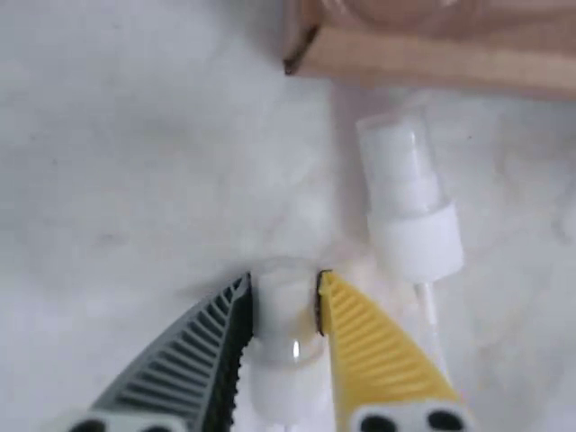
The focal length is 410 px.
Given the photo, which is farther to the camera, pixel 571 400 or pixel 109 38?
pixel 571 400

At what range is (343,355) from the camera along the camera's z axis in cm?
9.8

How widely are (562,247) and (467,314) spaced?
4.2cm

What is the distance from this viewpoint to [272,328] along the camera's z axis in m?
0.124

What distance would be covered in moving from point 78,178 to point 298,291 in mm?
78

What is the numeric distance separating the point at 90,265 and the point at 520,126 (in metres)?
0.153

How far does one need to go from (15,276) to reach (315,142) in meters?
0.109

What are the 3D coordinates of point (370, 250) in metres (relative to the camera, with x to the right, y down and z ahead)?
(0.029, 0.011, 0.145)

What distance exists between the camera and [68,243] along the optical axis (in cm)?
13.5

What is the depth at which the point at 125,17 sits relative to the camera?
11.7cm

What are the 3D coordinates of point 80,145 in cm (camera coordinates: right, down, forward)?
(-6.4, -2.3, 12.6)

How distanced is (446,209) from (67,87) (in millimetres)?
121

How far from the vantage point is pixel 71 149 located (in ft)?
0.415

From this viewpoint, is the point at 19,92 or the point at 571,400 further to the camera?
the point at 571,400

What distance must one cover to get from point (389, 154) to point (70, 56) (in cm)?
9.9

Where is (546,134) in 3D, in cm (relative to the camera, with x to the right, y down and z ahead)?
(8.8, -2.9, 14.0)

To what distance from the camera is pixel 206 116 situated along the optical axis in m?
0.127

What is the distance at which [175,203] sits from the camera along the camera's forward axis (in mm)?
134

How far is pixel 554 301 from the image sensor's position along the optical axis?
15.6 centimetres

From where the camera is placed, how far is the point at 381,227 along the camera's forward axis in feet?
0.440
